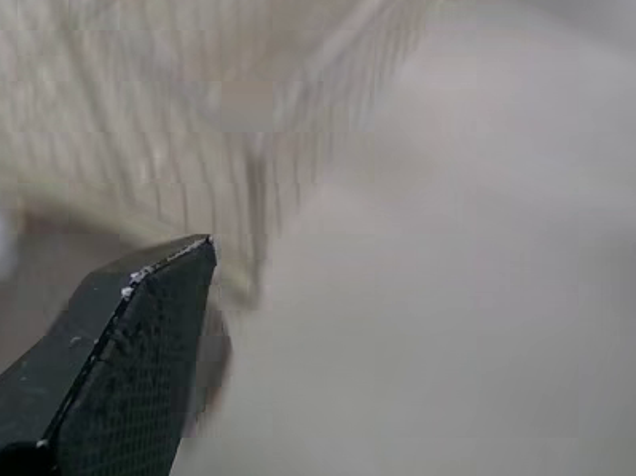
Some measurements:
In this image, the depth of the spot at [369, 475] is roughly 9.2in.
In this image, the depth of the spot at [325, 215] is roughly 11.3in.
In this image, the depth of the spot at [5, 147] is roughly 11.8in.
In this image, the depth of the spot at [196, 48] is roughly 13.2in.
In this image, the depth of the spot at [150, 250] is roughly 3.6in.
In this image, the depth of the spot at [316, 230] is roughly 11.2in.
The spot at [126, 174] is at a depth of 11.6in.
